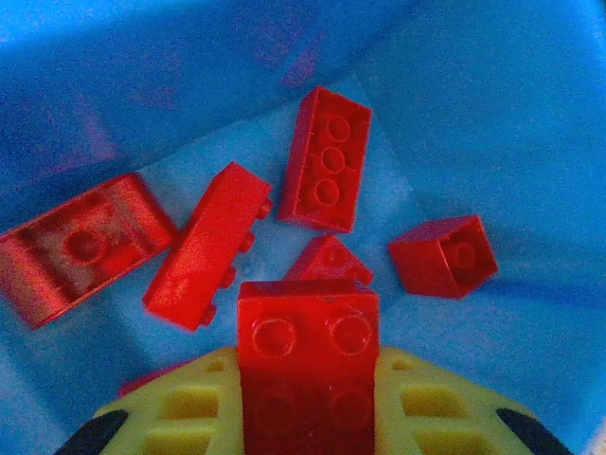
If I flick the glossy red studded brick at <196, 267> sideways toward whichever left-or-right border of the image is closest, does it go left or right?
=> left
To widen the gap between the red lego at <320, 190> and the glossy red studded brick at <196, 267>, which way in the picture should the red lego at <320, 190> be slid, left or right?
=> right
